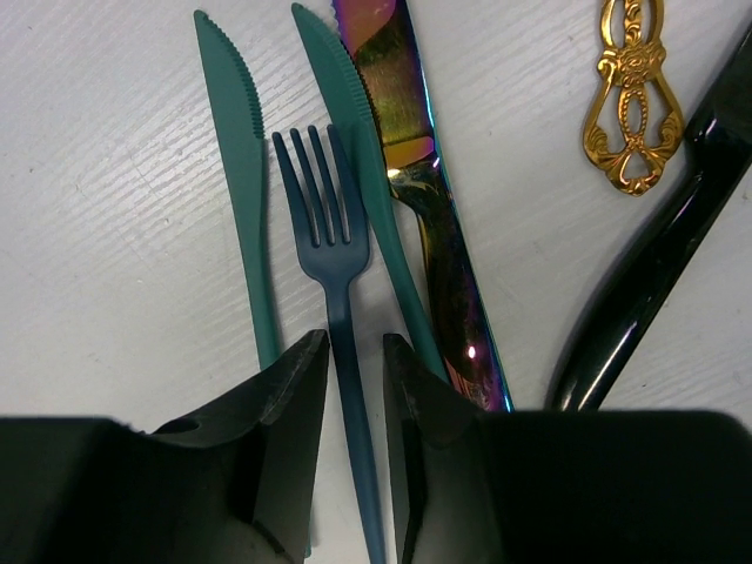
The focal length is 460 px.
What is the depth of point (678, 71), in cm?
11.8
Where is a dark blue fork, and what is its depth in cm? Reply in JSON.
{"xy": [333, 255], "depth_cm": 14.0}
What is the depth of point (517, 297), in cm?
14.1
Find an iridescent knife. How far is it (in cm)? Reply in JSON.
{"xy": [374, 26], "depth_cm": 12.0}
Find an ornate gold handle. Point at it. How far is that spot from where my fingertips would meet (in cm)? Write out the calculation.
Where the fingertips would meet: pixel (354, 341), depth ≈ 14.9 cm
Ornate gold handle: pixel (628, 67), depth ≈ 11.8 cm
Ahead = object depth - fingertip depth = 11.8 - 14.9 = -3.1 cm
Right of the fingertips ≈ 7.2 cm
Down from the fingertips ≈ -7.5 cm
Distance = √(ahead² + right² + down²) = √((-3.1)² + 7.2² + (-7.5)²) = 10.8 cm
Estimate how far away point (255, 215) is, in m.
0.14
